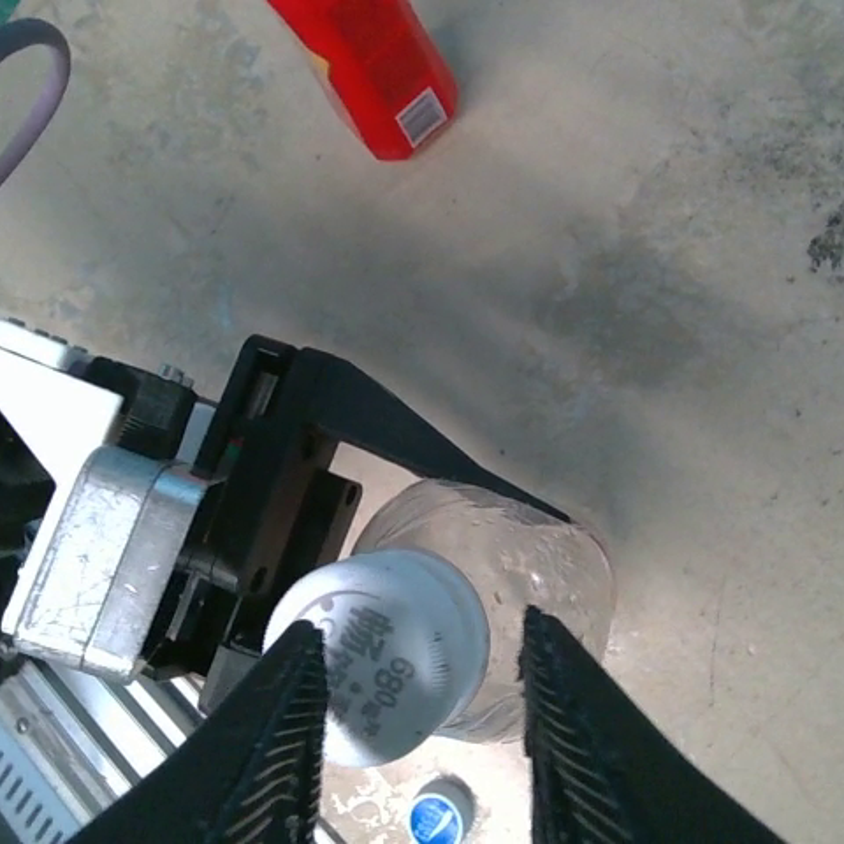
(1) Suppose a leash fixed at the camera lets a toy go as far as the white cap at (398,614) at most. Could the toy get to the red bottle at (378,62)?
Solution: no
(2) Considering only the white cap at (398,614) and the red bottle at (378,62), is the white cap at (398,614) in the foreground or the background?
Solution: the foreground
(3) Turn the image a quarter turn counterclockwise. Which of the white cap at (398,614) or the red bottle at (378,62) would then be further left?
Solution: the red bottle
